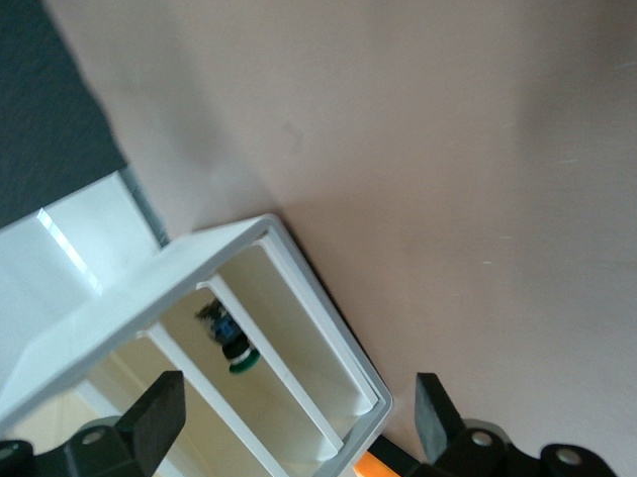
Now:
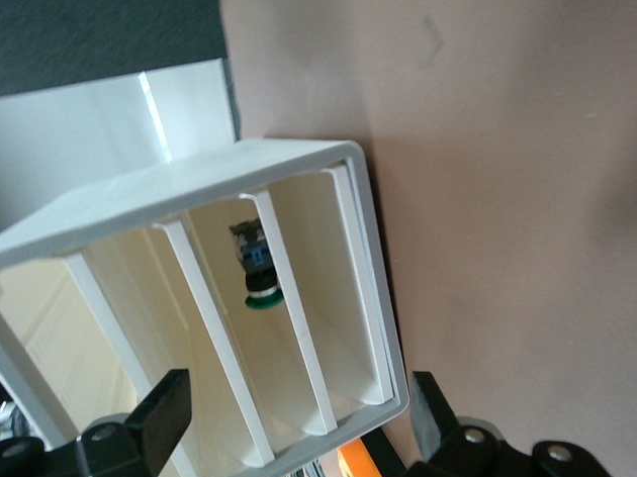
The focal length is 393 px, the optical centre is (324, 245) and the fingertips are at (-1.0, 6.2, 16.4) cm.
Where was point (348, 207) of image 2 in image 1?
[284, 265]
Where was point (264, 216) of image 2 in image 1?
[222, 294]
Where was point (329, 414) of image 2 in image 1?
[332, 435]
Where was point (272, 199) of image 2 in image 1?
[224, 279]
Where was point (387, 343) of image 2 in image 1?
[357, 359]
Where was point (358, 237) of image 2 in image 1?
[301, 286]
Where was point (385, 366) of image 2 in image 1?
[362, 378]
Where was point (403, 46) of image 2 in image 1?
[277, 143]
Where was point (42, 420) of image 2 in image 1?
out of view
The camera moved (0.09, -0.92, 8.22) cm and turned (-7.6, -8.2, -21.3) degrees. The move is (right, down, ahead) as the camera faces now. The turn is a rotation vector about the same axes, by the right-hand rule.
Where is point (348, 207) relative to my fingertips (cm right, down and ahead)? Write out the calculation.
In image 1: (284, 265)
Lens distortion: small
Without the rotation = (284, 265) rotated by (7.6, 8.2, 21.3) degrees = (344, 208)
Disparity in x = 344 - 348 = -4 px, too small to triangulate
Estimated depth ≈ 32.8 cm
Right of the camera = (x - centre x) * depth / focal length = (348 - 324) * 32.8 / 393 = 2.0 cm
Down from the camera = (y - centre y) * depth / focal length = (207 - 245) * 32.8 / 393 = -3.2 cm
Offset = (right, down, depth) - fingertips = (2.0, -3.2, 32.8) - (-1.0, 6.2, 16.4) = (3.0, -9.4, 16.4) cm
Between the fingers? no
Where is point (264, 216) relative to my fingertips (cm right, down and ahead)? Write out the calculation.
In image 1: (222, 294)
Lens distortion: small, but the point shifts too little to triangulate reliably
Estimated depth ≈ 29.5 cm
Right of the camera = (x - centre x) * depth / focal length = (264 - 324) * 29.5 / 393 = -4.5 cm
Down from the camera = (y - centre y) * depth / focal length = (216 - 245) * 29.5 / 393 = -2.2 cm
Offset = (right, down, depth) - fingertips = (-4.5, -2.2, 29.5) - (-1.0, 6.2, 16.4) = (-3.5, -8.4, 13.1) cm
Between the fingers? no
